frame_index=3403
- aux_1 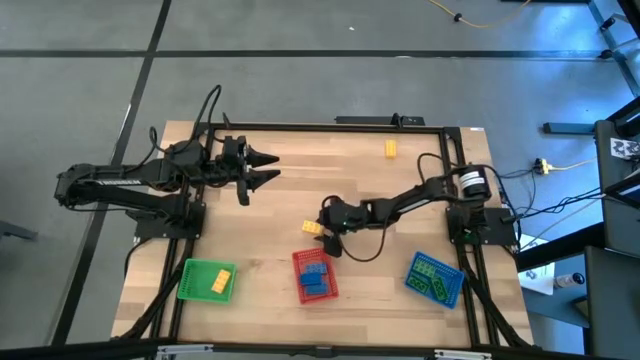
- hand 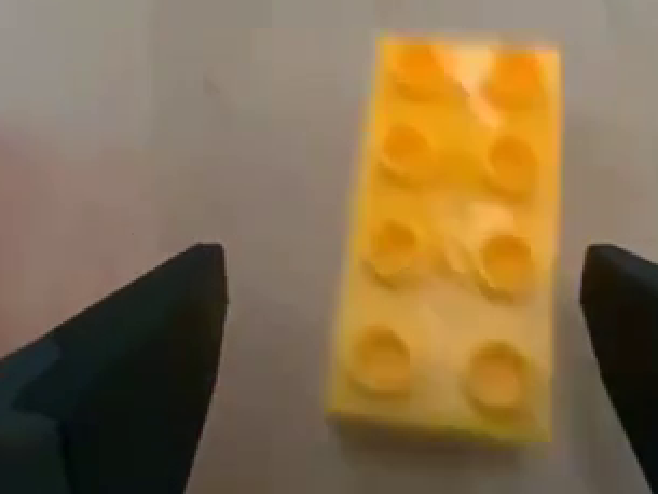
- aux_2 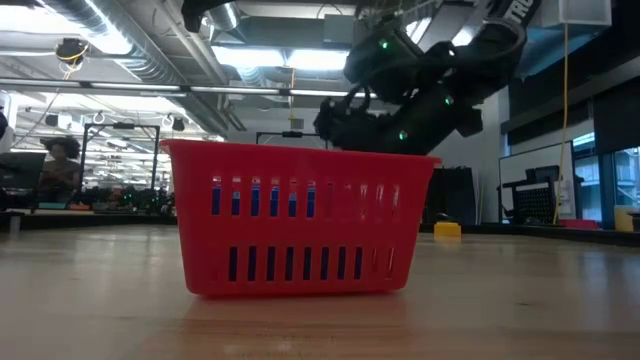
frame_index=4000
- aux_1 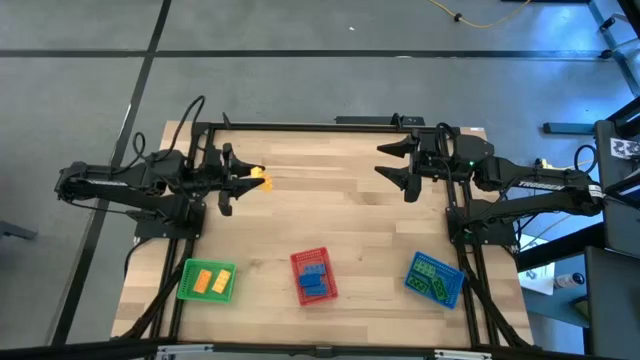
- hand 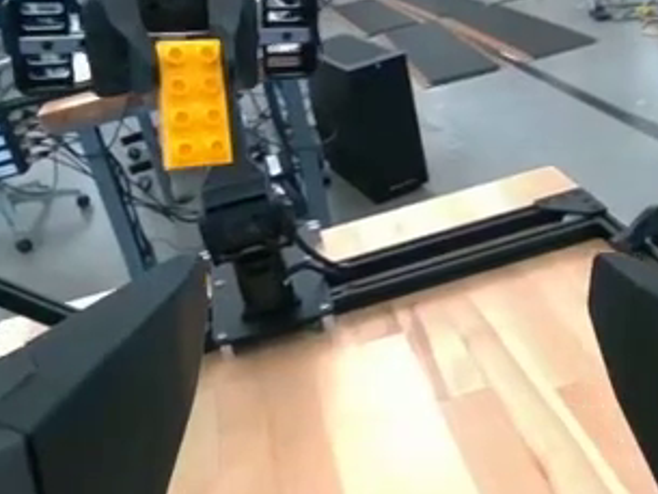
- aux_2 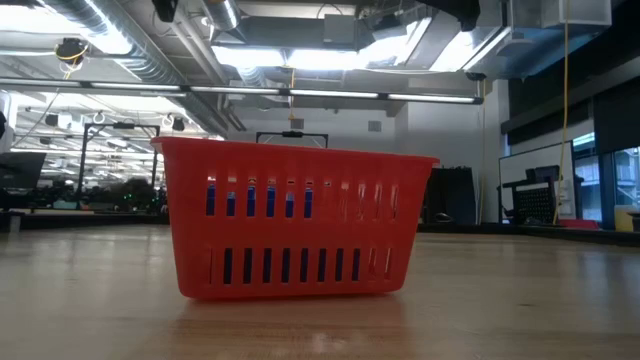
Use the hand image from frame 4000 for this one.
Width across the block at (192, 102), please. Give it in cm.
The real-world width of the block at (192, 102) is close to 3.6 cm.

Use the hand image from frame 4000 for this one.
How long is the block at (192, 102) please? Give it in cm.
The physical length of the block at (192, 102) comes to roughly 6.7 cm.

